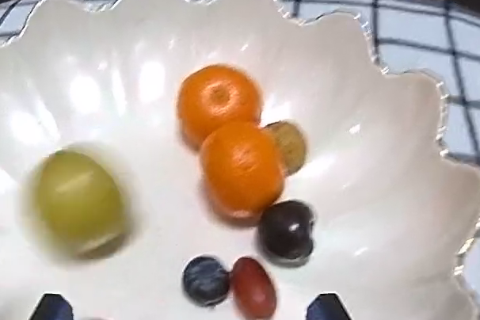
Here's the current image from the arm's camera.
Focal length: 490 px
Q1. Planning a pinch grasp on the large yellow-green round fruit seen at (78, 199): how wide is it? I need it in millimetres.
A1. 37 millimetres

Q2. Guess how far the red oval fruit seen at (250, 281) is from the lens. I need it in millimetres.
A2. 200 millimetres

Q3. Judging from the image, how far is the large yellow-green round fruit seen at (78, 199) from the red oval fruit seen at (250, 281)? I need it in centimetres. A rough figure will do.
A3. 8 centimetres

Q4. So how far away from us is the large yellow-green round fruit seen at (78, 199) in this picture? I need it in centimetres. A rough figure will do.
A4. 20 centimetres

